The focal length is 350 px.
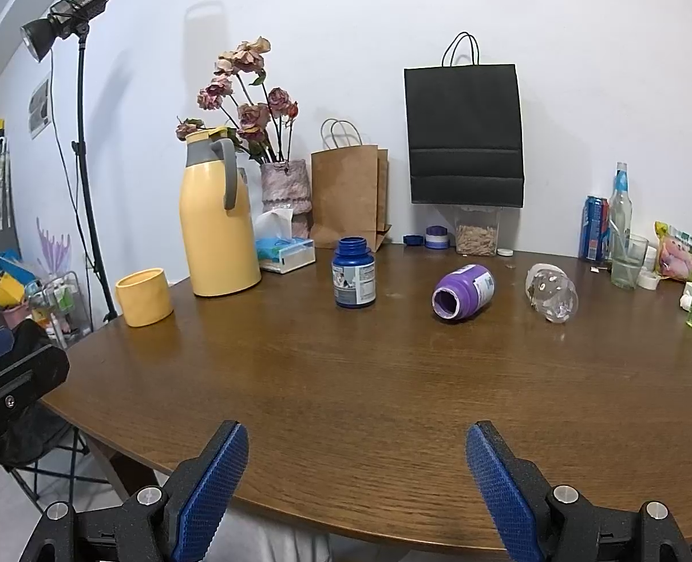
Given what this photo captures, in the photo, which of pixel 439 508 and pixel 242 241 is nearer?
pixel 439 508

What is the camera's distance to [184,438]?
0.272 metres

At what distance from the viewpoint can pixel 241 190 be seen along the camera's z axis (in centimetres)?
60.6

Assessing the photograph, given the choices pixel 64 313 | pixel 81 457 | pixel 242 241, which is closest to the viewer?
pixel 242 241

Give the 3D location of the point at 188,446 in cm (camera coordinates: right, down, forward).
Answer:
(-14.1, 14.1, 26.2)

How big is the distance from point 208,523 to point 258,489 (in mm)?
178

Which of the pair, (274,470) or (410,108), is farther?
(410,108)

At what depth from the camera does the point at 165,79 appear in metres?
0.999

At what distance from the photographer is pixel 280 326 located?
0.484 meters

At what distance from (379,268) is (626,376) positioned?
50.5cm

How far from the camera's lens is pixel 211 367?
1.278 feet

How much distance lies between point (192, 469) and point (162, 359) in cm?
39.5

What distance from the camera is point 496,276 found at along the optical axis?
638mm

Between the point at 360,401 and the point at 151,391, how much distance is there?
23.8cm

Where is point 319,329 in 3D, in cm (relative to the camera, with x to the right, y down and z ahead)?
(-3.6, 6.4, 46.7)

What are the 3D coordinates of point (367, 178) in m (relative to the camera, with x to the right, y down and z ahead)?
(0.049, -0.249, 0.824)

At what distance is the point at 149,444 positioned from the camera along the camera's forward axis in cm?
26.1

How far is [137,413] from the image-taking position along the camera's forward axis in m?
0.305

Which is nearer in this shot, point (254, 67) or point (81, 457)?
point (254, 67)

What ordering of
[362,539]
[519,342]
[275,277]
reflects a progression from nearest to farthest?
1. [362,539]
2. [519,342]
3. [275,277]

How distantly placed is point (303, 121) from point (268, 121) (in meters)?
0.157

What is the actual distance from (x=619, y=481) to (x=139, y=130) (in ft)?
5.105

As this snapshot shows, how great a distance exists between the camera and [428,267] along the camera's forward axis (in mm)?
703
